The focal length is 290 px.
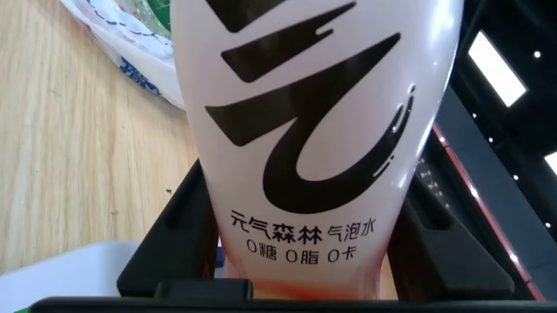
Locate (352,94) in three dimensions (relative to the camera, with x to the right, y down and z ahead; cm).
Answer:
(1.5, -1.2, 5.5)

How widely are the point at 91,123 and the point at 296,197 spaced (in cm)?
20.0

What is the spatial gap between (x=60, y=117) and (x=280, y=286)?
185 mm

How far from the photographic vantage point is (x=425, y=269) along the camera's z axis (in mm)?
72

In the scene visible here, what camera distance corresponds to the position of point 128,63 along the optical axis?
0.864 ft

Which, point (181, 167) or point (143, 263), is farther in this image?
point (181, 167)

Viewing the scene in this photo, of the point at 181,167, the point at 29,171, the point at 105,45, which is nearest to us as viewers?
the point at 29,171

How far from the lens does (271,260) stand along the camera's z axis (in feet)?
0.262

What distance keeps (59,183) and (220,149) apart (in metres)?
0.152

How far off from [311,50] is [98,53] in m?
0.261

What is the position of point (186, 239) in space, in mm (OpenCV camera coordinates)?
(-24, 22, 75)

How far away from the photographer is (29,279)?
0.108m

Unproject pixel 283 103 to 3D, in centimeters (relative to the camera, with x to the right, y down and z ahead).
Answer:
(0.1, -1.0, 5.7)

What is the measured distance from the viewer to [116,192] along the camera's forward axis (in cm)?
20.1

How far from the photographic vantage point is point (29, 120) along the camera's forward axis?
0.539 ft

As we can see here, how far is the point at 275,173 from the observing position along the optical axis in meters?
0.065

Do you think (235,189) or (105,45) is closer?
(235,189)

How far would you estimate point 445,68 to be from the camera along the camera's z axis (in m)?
0.060

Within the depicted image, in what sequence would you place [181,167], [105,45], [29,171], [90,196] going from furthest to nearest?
[181,167], [105,45], [90,196], [29,171]

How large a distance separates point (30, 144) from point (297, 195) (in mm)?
172

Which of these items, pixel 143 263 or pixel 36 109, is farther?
pixel 36 109

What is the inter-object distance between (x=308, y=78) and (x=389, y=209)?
4.4 centimetres

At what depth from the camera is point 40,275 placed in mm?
108
